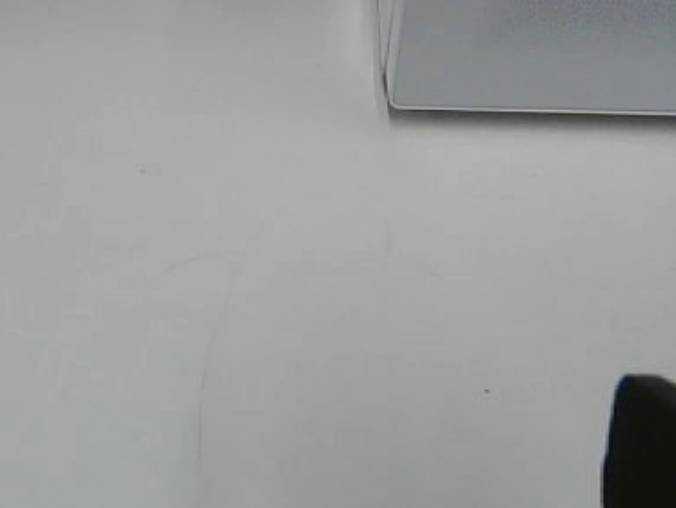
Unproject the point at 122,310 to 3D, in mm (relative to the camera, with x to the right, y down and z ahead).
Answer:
(-114, 30, 454)

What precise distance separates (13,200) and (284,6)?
254mm

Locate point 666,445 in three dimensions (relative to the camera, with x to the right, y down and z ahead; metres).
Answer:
(0.040, 0.023, 0.111)

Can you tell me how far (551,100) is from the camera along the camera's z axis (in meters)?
0.546

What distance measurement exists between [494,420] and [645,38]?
0.240 meters

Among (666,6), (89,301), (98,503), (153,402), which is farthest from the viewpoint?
(666,6)

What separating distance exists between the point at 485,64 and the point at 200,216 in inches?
7.46

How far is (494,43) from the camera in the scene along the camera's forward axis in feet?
1.678

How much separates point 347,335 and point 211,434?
0.292ft

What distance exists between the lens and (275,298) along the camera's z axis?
18.30 inches

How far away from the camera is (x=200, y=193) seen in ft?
1.683

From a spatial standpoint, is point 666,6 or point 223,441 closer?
point 223,441

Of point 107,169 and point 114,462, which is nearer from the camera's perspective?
point 114,462

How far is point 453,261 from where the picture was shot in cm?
48.9

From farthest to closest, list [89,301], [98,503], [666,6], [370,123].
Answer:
[370,123]
[666,6]
[89,301]
[98,503]

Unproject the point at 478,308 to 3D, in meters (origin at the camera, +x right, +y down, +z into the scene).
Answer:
(0.074, 0.029, 0.468)

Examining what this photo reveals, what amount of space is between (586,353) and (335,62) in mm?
265

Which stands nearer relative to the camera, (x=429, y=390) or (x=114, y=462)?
(x=114, y=462)

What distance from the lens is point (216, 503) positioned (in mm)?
387

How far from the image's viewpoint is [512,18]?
499 mm

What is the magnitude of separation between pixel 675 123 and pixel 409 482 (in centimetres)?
30.9

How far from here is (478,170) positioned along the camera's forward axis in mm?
537

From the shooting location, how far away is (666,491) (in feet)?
0.366
